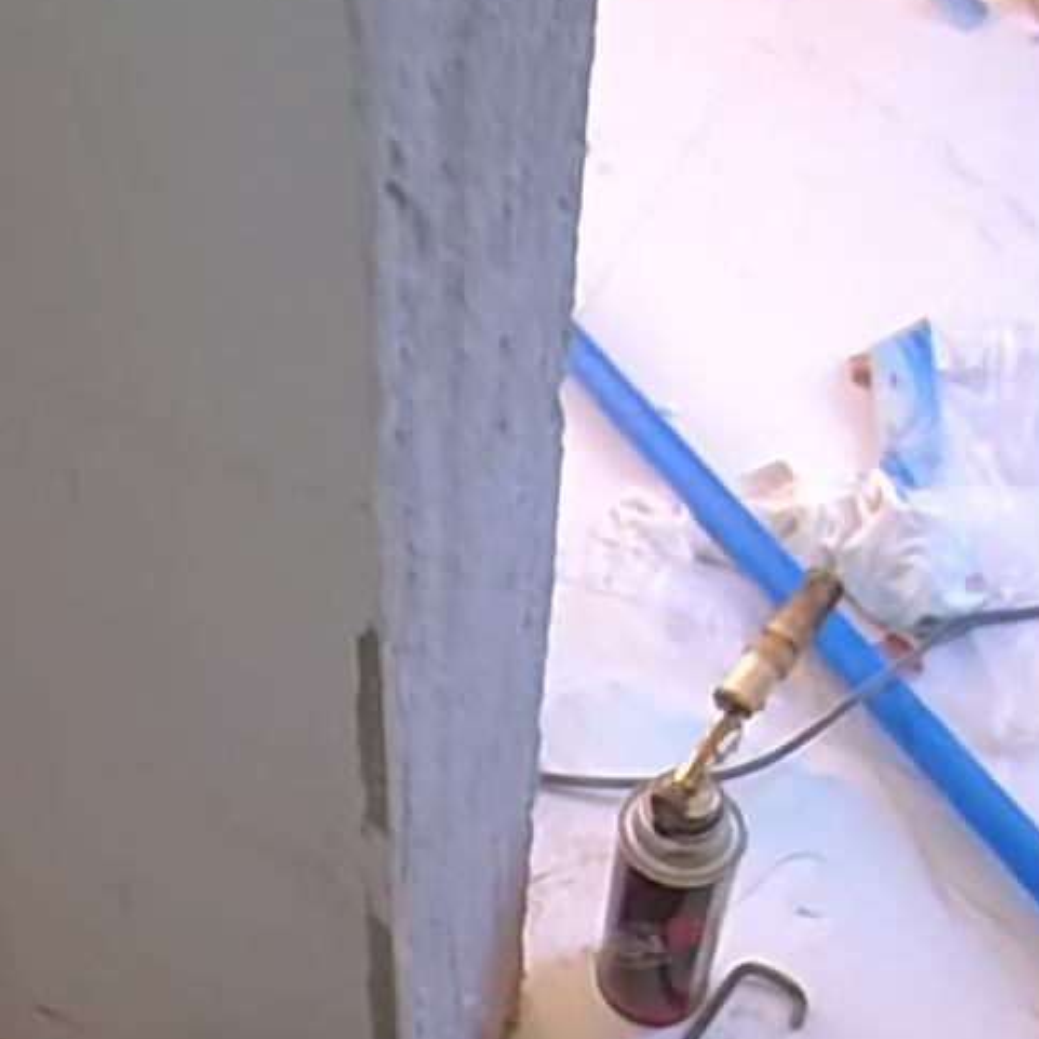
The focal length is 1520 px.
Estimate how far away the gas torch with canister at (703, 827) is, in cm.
83.7
